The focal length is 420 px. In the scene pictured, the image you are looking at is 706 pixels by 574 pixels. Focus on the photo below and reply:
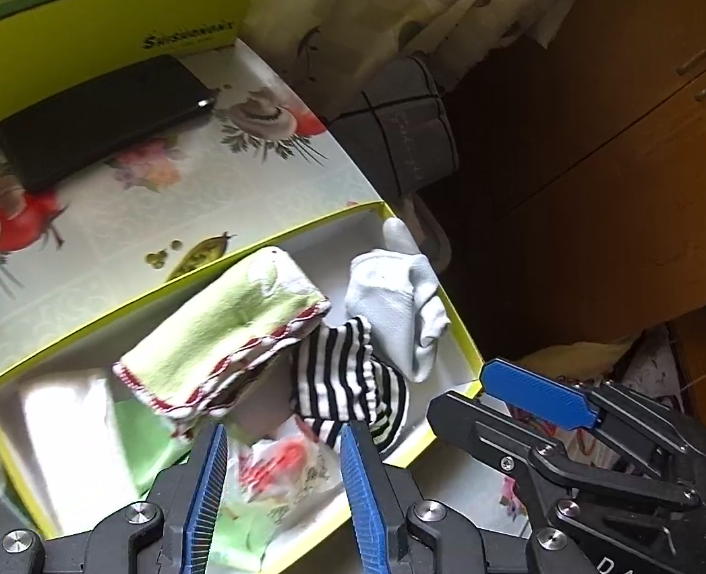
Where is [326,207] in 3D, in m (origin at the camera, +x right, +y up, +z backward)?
(-0.019, 0.061, -0.313)

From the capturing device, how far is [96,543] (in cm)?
5.6

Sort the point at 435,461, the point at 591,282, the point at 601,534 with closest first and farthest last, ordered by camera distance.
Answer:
the point at 601,534 < the point at 435,461 < the point at 591,282

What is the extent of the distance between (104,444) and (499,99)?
92.7cm

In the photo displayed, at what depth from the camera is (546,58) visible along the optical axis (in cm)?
69.6

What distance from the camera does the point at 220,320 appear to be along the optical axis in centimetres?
20.0

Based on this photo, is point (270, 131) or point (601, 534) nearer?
point (601, 534)

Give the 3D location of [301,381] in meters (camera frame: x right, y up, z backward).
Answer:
(-0.028, -0.052, -0.225)

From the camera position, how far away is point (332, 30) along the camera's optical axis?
0.394 metres

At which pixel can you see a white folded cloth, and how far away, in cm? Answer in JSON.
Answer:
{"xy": [74, 442], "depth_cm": 15.0}

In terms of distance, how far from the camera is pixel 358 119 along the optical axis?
599mm

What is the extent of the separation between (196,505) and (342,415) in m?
0.152

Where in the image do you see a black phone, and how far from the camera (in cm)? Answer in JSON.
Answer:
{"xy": [108, 119], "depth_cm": 24.0}

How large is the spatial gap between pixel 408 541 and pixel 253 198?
0.832 feet

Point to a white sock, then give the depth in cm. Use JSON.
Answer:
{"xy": [404, 301], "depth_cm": 25.0}

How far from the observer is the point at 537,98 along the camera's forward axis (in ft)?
2.471

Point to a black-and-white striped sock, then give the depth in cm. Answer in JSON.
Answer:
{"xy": [344, 382], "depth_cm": 23.7}

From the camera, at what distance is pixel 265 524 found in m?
0.193

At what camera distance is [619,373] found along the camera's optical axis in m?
0.924

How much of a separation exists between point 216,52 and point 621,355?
3.419 ft

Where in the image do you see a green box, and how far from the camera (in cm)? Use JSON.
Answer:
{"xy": [81, 11], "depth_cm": 18.3}

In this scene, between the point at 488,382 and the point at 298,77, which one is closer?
the point at 488,382
